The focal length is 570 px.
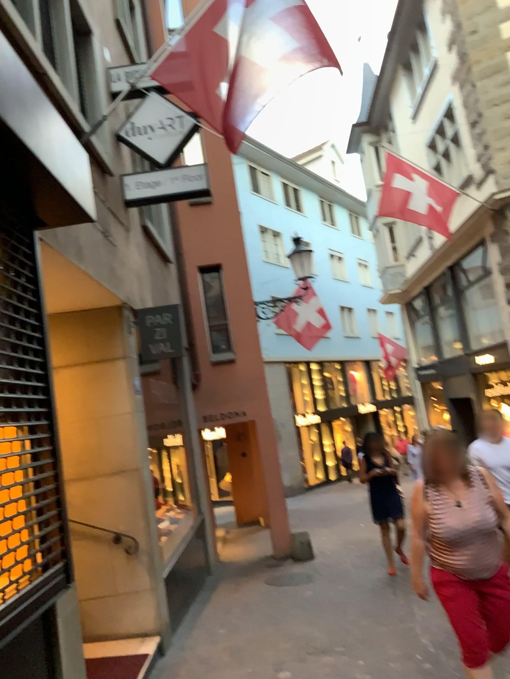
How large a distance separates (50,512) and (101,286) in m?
2.12

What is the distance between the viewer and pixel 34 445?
281 cm

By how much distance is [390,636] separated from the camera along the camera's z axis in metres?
4.37

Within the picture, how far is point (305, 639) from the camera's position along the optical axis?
15.0 ft

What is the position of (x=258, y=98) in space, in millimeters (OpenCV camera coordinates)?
(26, -1548, 3762)

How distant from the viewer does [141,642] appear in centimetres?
428

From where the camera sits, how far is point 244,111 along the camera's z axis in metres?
3.82

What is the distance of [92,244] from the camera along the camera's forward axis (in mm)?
4340

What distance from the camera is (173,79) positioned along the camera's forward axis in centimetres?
443

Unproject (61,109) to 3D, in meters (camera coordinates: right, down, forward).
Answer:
(-1.02, -1.18, 3.00)

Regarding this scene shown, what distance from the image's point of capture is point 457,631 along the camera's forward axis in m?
3.01

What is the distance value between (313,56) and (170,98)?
47.7 inches

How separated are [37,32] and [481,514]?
3.96 meters

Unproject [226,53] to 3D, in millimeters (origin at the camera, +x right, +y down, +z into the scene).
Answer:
(-212, -2121, 4320)

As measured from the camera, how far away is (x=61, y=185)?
278 cm

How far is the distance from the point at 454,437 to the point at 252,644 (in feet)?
8.92
